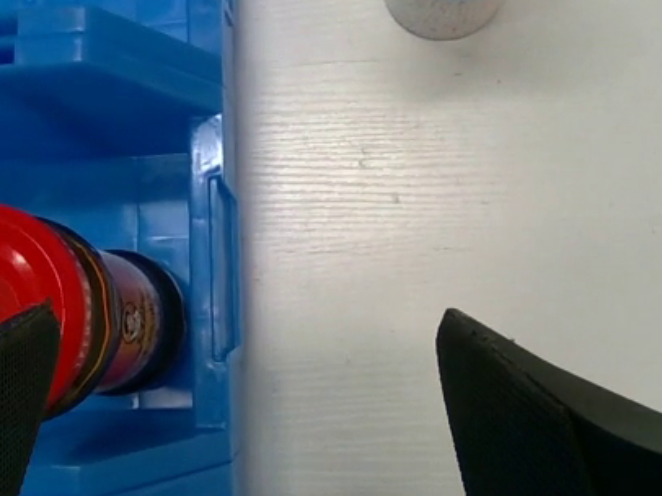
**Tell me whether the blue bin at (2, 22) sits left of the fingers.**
yes

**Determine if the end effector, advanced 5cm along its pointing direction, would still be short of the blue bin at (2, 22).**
yes

